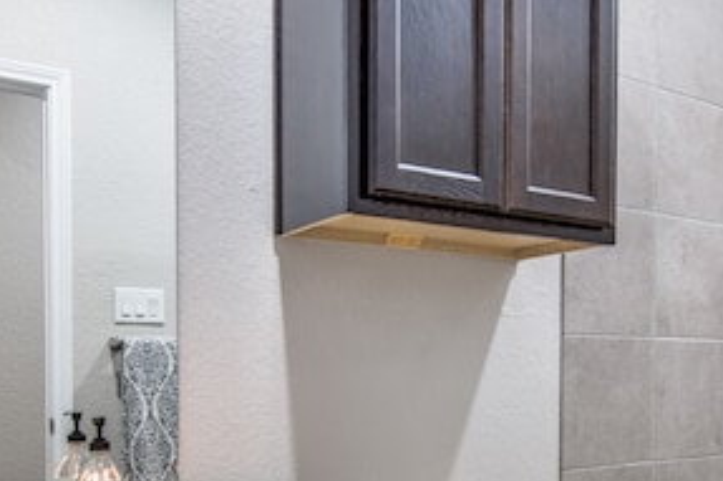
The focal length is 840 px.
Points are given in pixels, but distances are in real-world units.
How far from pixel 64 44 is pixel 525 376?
1.13 m

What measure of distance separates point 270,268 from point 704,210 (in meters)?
1.26

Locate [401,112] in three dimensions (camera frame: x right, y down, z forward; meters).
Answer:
(0.07, -0.20, 1.40)

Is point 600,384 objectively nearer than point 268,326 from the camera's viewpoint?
No

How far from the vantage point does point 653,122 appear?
2157mm

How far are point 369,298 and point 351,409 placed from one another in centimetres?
23

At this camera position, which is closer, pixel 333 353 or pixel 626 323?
pixel 333 353

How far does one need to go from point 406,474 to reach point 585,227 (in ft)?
2.05

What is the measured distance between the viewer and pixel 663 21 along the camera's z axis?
7.27 ft

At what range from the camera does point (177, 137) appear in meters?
1.55

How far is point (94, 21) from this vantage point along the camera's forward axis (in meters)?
1.52

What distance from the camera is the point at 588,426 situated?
195 centimetres

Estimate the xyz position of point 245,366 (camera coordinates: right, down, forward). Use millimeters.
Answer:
(-210, 236, 1557)

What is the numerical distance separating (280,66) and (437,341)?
0.63 metres

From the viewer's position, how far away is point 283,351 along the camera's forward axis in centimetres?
160

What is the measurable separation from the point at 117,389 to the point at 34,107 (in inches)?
18.9

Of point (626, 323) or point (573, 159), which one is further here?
point (626, 323)

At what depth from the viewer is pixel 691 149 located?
2215 mm

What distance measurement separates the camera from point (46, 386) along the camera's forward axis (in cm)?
141

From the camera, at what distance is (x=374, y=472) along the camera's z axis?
1.67m

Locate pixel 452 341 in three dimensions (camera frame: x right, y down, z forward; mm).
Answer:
(199, 221, 1795)
